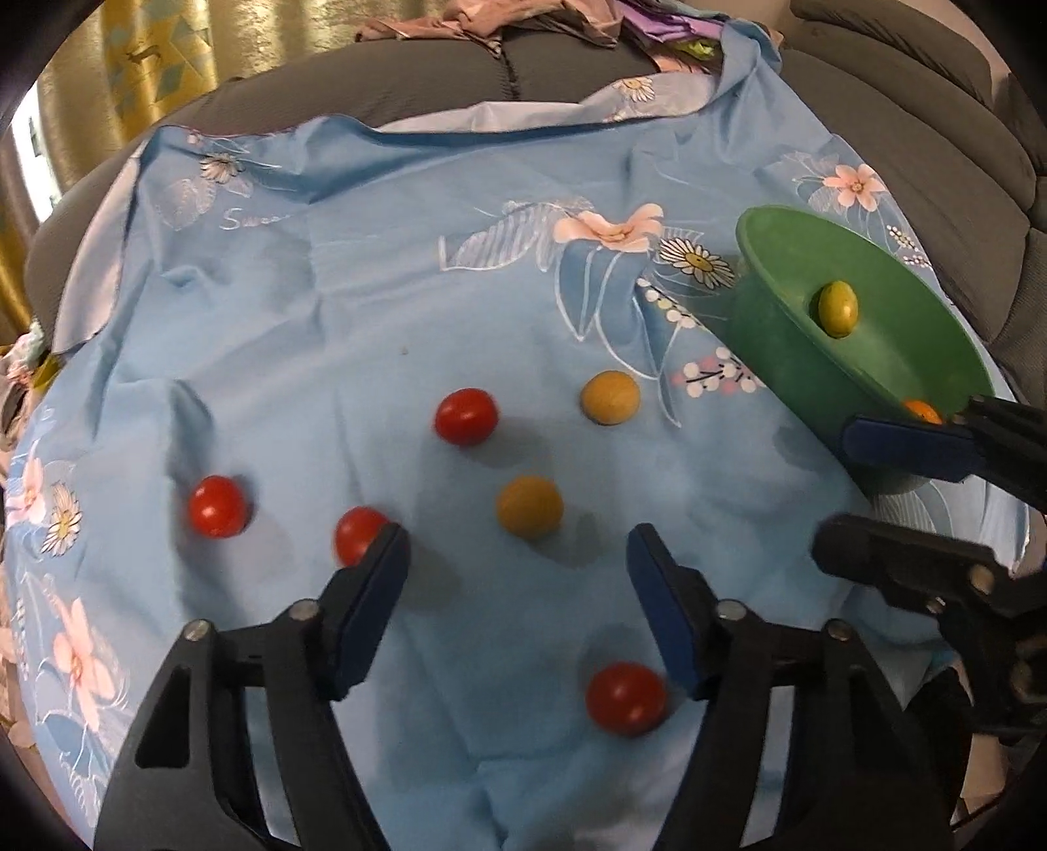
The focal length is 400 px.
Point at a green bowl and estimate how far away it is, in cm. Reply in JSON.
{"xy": [794, 355], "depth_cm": 14.5}
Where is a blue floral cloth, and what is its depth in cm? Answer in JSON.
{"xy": [281, 317], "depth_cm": 20.1}
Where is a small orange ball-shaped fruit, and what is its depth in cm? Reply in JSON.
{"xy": [529, 506], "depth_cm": 15.2}
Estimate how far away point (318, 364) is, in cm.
21.6
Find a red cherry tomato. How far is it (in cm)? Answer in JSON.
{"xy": [627, 698], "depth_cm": 10.6}
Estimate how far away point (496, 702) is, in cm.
12.5
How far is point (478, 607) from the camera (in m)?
0.147
